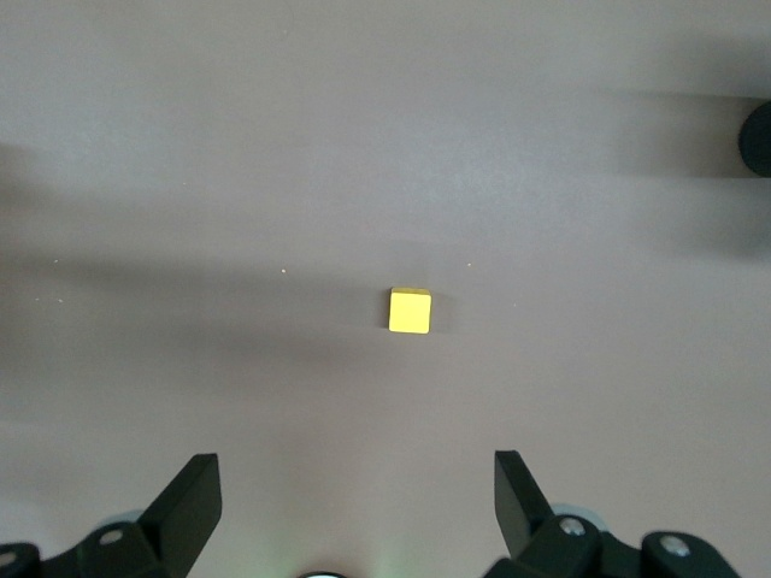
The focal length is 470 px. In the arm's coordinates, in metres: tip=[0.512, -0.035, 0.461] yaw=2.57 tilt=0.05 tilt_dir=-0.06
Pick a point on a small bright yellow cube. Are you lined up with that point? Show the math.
Small bright yellow cube: at (411, 304)
Where the gripper would land: (392, 290)
Offset right in the image ~ 0.023 m
Offset up in the image ~ -0.016 m
Image right, in the arm's axes = (cos(yaw), sin(yaw)) = (cos(2.57), sin(2.57)) = (-0.841, 0.541)
Image up, in the arm's axes = (-sin(yaw), cos(yaw)) = (-0.541, -0.841)
Move = offset right * image right + offset up * image up = 0.023 * (-0.841, 0.541) + (-0.016) * (-0.541, -0.841) = (-0.011, 0.026) m
Goal = tip + move = (0.512, -0.035) + (-0.011, 0.026) = (0.501, -0.009) m
Distance to move = sqrt((-0.011)**2 + 0.026**2) = 0.028 m
Lined up (within 0.02 m)? 0.028 >= 0.02, so no
